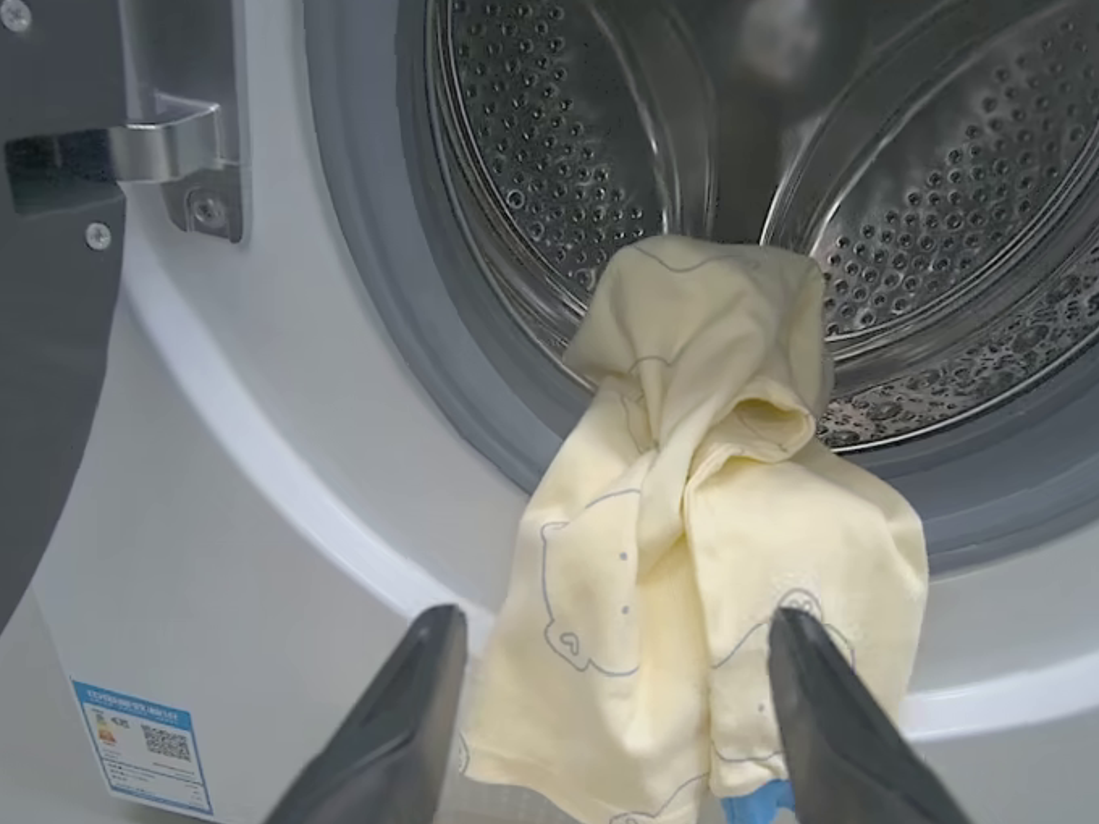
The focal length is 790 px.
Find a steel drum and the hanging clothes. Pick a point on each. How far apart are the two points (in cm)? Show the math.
Steel drum: at (1004, 163), depth ≈ 53.2 cm
Hanging clothes: at (694, 548), depth ≈ 28.8 cm
Offset in the image plane ≈ 34.6 cm
Depth offset = 53.2 − 28.8 = 24.4 cm
Straight-line distance = √(offset in the image plane² + depth offset²) = √(34.6² + 24.4²) = 42.3 cm
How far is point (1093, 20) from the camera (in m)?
0.477
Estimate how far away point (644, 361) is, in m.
0.316
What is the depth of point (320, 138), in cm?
23.9
